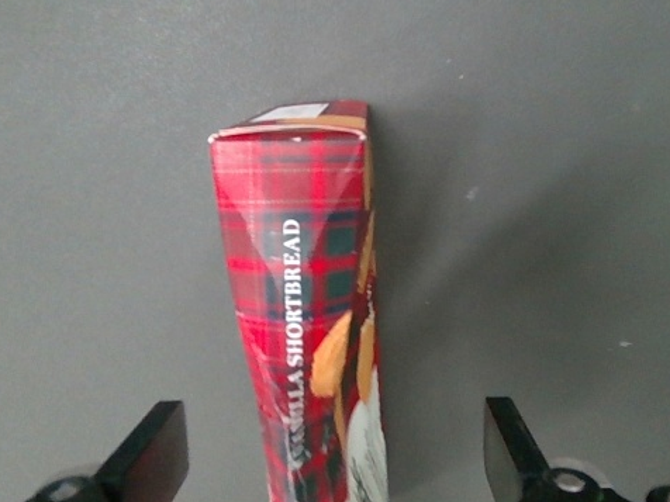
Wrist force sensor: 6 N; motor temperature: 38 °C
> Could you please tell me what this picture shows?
A red tartan box labelled as shortbread is on a plain grey surface, with two dark gripper fingers at the bottom corners.
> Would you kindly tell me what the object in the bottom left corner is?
It appears to be one of the gripper's fingers.
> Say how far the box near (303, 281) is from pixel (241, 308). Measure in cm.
2.1
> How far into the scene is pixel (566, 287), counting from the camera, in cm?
26.4
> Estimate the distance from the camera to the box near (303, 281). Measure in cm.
14.9
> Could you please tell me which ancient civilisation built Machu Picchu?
Machu Picchu was built by the Inca.
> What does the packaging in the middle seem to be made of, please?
Thin printed cardboard
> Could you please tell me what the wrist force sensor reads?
6 N
